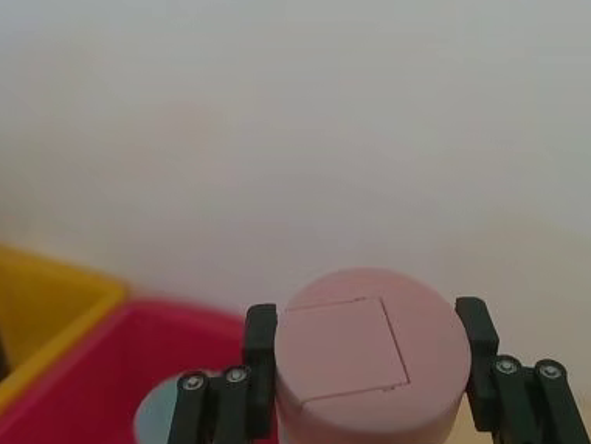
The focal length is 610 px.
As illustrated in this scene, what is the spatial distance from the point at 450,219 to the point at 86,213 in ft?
0.750

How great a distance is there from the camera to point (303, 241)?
0.322 m

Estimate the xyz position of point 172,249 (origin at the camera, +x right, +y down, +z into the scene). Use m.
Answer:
(-0.072, 0.016, 0.370)

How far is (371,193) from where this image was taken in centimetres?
28.8

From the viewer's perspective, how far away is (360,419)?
0.448ft

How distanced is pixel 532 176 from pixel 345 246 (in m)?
0.103

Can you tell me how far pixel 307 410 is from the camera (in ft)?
0.465

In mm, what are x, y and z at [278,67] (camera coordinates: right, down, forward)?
(-8, -71, 278)

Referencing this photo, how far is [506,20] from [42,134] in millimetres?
273

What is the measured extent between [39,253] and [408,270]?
0.854 ft

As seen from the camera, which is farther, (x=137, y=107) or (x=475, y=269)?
(x=137, y=107)

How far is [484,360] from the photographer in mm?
153

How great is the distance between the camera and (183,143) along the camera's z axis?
0.328 m

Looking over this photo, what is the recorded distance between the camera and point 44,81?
1.139ft

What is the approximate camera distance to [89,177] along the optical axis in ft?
1.215

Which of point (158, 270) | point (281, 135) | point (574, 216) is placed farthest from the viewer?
point (158, 270)

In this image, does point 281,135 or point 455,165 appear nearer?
point 455,165

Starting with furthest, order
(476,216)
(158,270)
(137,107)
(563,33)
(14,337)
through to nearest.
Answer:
(14,337), (158,270), (137,107), (476,216), (563,33)

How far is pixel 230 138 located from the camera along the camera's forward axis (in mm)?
312

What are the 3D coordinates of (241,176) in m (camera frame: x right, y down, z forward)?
(-0.028, -0.024, 0.321)

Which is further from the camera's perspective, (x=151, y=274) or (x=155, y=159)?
(x=151, y=274)

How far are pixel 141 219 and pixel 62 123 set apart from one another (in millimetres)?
71
